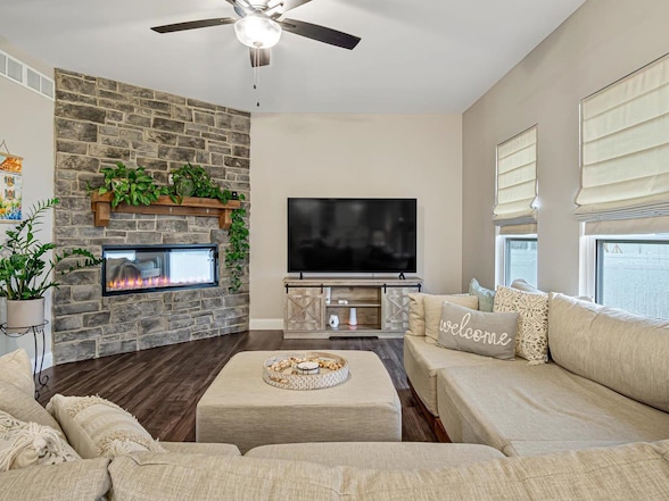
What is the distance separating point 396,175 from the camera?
4.98m

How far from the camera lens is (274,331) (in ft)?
16.1

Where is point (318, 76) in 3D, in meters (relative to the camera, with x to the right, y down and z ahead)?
(-0.16, -1.67, 3.75)

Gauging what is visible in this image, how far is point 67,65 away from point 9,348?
2529 millimetres

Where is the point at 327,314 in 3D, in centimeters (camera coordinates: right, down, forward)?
(-9, 79, 490)

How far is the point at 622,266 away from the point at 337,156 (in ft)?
10.9

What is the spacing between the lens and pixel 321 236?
4.76 meters

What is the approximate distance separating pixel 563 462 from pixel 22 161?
164 inches

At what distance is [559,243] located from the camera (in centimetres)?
286

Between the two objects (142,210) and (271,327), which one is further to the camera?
(271,327)

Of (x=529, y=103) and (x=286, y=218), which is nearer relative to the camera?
(x=529, y=103)

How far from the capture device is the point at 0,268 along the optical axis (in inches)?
114

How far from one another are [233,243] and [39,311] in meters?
2.08

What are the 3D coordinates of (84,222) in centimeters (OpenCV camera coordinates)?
(-243, -28, 382)

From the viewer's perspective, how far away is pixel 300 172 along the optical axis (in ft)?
16.2

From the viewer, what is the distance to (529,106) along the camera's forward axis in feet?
10.8

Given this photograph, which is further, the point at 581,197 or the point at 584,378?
the point at 581,197

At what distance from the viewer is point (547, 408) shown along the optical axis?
68.7 inches

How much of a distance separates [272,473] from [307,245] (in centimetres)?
413

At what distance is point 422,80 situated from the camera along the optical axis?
3841 millimetres

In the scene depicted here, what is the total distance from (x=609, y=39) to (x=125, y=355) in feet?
15.4

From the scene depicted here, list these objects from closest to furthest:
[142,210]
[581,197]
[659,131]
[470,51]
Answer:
[659,131] < [581,197] < [470,51] < [142,210]

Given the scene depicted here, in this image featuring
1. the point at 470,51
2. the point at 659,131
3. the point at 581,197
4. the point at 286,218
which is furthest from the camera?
the point at 286,218
